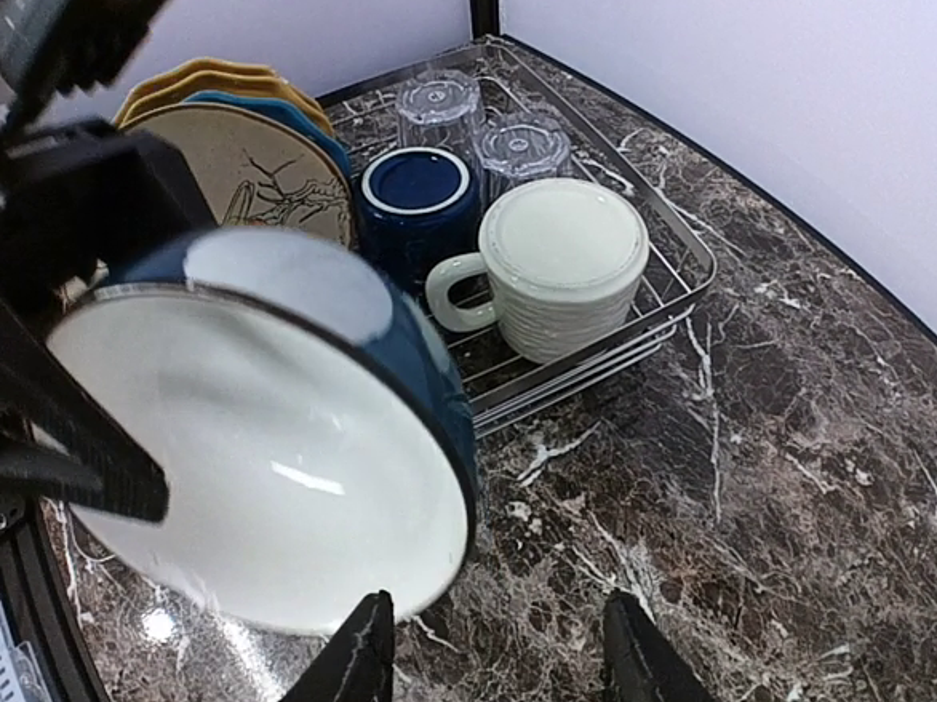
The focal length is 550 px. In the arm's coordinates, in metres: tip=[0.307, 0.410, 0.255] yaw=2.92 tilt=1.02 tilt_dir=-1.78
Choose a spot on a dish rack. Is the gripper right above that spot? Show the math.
Dish rack: at (496, 368)
Spot straight below the gripper: (506, 643)
Gap right in the picture ≈ -0.006 m
Gap up in the picture ≈ 0.189 m
Picture right, in the arm's axes = (cos(yaw), sin(yaw)) = (cos(2.92), sin(2.92)) = (-0.976, 0.220)
Picture up, in the arm's axes = (-sin(yaw), cos(yaw)) = (-0.220, -0.976)
Move = gap right * picture right + gap up * picture up = -0.006 * (-0.976, 0.220) + 0.189 * (-0.220, -0.976) = (-0.036, -0.186) m
New position = tip + move = (0.307, 0.410) + (-0.036, -0.186) = (0.271, 0.224) m
Distance to move = sqrt((-0.036)^2 + (-0.186)^2) = 0.189 m
Lined up (within 0.02 m)? 0.189 >= 0.02, so no
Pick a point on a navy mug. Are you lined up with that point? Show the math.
Navy mug: at (418, 192)
Spot straight below the gripper: (506, 643)
Gap right in the picture ≈ -0.053 m
Gap up in the picture ≈ 0.253 m
Picture right, in the arm's axes = (cos(yaw), sin(yaw)) = (cos(2.92), sin(2.92)) = (-0.976, 0.220)
Picture up, in the arm's axes = (-sin(yaw), cos(yaw)) = (-0.220, -0.976)
Move = gap right * picture right + gap up * picture up = -0.053 * (-0.976, 0.220) + 0.253 * (-0.220, -0.976) = (-0.004, -0.259) m
New position = tip + move = (0.307, 0.410) + (-0.004, -0.259) = (0.303, 0.151) m
Distance to move = sqrt((-0.004)^2 + (-0.259)^2) = 0.259 m
Lined up (within 0.02 m)? 0.259 >= 0.02, so no
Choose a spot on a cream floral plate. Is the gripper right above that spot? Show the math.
Cream floral plate: at (264, 176)
Spot straight below the gripper: (506, 643)
Gap right in the picture ≈ -0.148 m
Gap up in the picture ≈ 0.248 m
Picture right, in the arm's axes = (cos(yaw), sin(yaw)) = (cos(2.92), sin(2.92)) = (-0.976, 0.220)
Picture up, in the arm's axes = (-sin(yaw), cos(yaw)) = (-0.220, -0.976)
Move = gap right * picture right + gap up * picture up = -0.148 * (-0.976, 0.220) + 0.248 * (-0.220, -0.976) = (0.090, -0.275) m
New position = tip + move = (0.307, 0.410) + (0.090, -0.275) = (0.397, 0.135) m
Distance to move = sqrt(0.090^2 + (-0.275)^2) = 0.289 m
Lined up (within 0.02 m)? 0.289 >= 0.02, so no
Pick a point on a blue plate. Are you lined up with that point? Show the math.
Blue plate: at (279, 109)
Spot straight below the gripper: (506, 643)
Gap right in the picture ≈ -0.136 m
Gap up in the picture ≈ 0.275 m
Picture right, in the arm's axes = (cos(yaw), sin(yaw)) = (cos(2.92), sin(2.92)) = (-0.976, 0.220)
Picture up, in the arm's axes = (-sin(yaw), cos(yaw)) = (-0.220, -0.976)
Move = gap right * picture right + gap up * picture up = -0.136 * (-0.976, 0.220) + 0.275 * (-0.220, -0.976) = (0.072, -0.298) m
New position = tip + move = (0.307, 0.410) + (0.072, -0.298) = (0.379, 0.112) m
Distance to move = sqrt(0.072^2 + (-0.298)^2) = 0.307 m
Lined up (within 0.02 m)? 0.307 >= 0.02, so no
